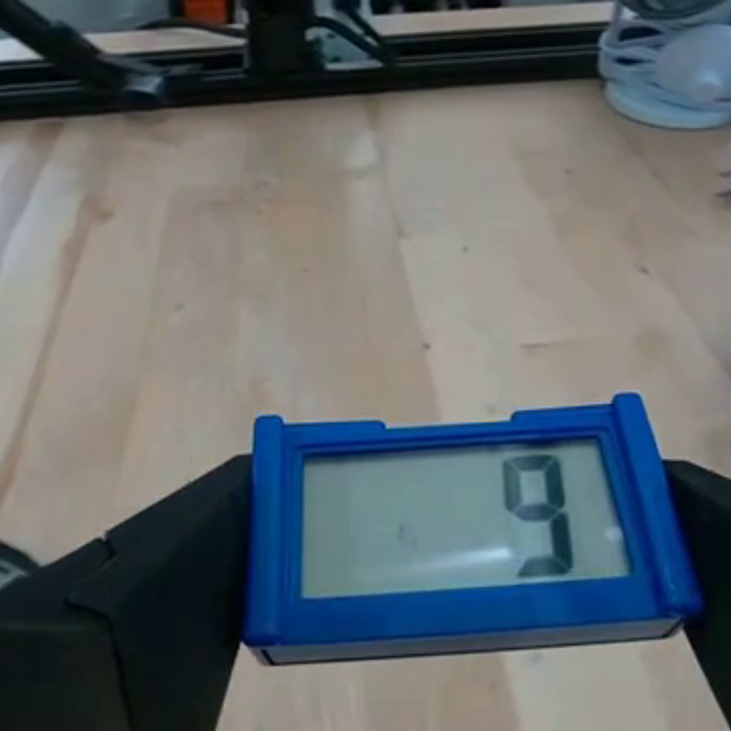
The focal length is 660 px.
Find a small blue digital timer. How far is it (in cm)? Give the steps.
Position in the image: (463, 537)
Edges: (252, 541), (672, 515)
Size in the image = √((672 - 252)² + (541 - 515)²) = 421 px
Physical size ≈ 5.9 cm
Distance from the camera = focal length × physical size / size in the image = 660 × 5.9 / 421 = 9.2 cm
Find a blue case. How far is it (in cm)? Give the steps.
Position in the image: (632, 608)
Edges: (252, 541), (672, 515)
Size in the image = √((672 - 252)² + (541 - 515)²) = 421 px
Physical size ≈ 5.9 cm
Distance from the camera = focal length × physical size / size in the image = 660 × 5.9 / 421 = 9.2 cm
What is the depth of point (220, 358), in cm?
32.8
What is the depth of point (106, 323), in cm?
34.8
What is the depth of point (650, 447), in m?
0.10
